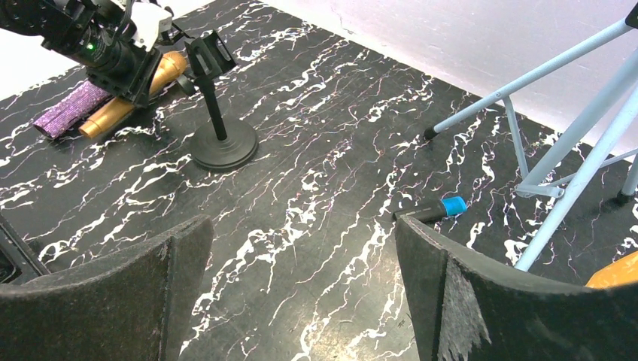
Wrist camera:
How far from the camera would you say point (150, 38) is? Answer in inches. About 19.6 inches
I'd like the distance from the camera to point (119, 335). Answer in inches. About 3.1 inches
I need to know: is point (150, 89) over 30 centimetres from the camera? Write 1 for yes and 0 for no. 1
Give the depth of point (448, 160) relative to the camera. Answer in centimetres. About 54.3 centimetres
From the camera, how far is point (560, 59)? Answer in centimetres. About 35.1 centimetres
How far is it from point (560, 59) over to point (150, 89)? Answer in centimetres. About 62.8 centimetres
